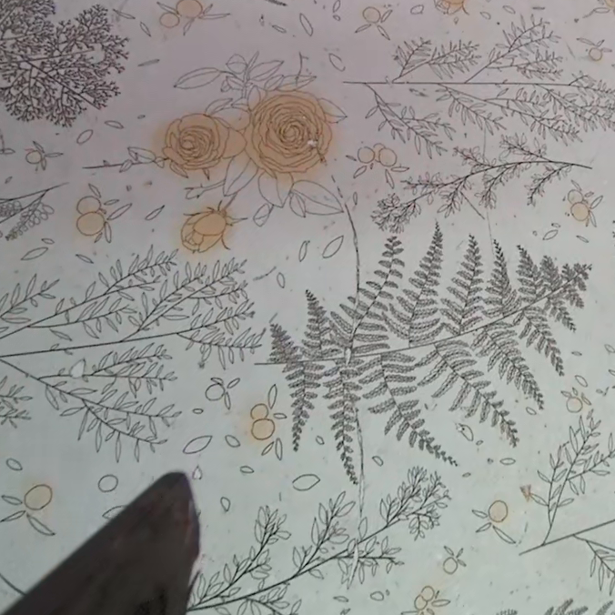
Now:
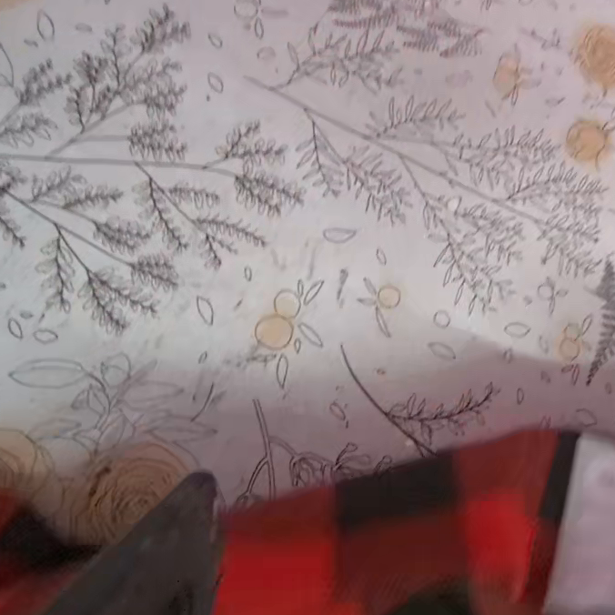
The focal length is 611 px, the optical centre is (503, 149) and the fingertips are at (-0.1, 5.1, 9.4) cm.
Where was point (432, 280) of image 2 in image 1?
[82, 453]
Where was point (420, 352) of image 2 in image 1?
[97, 525]
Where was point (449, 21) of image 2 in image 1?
[5, 202]
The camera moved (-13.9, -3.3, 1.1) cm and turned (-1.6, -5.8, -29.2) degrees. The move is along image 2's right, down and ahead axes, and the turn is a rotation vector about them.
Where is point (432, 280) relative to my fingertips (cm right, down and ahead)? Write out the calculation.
Match in image 1: (82, 453)
Lens distortion: small
Corrected for the turn = (82, 453) rotated by (1.6, 5.8, 29.2) degrees = (87, 203)
Disparity in x = 87 - 432 = -345 px
Pixels from centre = 87 - 503 = -416 px
Depth = (focal length · move right - pixels from centre · move ahead) / disparity = (611 · (-13.9) - (-416) · 1.1) / (-345) = (-8492.9 - (-457.6)) / (-345) = -8035.3 / (-345) = 23.3 cm
Right of the camera ≈ -2.7 cm
Down from the camera ≈ 4.7 cm
From the fingertips = (right, down, depth) - fingertips = (-2.7, 4.7, 23.3) - (-0.1, 5.1, 9.4) = (-2.6, -0.4, 13.9) cm
If I closed now, would that point be between the fingertips? no
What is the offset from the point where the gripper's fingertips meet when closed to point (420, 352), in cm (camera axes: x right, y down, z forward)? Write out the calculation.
Match in image 1: (97, 525)
Lens distortion: small
Corrected for the turn = (97, 525) rotated by (1.6, 5.8, 29.2) degrees = (69, 268)
Disparity in x = 69 - 420 = -351 px
Pixels from centre = 69 - 503 = -434 px
Depth = (focal length · move right - pixels from centre · move ahead) / disparity = (611 · (-13.9) - (-434) · 1.1) / (-351) = (-8492.9 - (-477.4)) / (-351) = -8015.5 / (-351) = 22.8 cm
Right of the camera ≈ -3.1 cm
Down from the camera ≈ 7.1 cm
From the fingertips = (right, down, depth) - fingertips = (-3.1, 7.1, 22.8) - (-0.1, 5.1, 9.4) = (-3.0, 2.0, 13.4) cm
If I closed now, would that point be between the fingertips? no
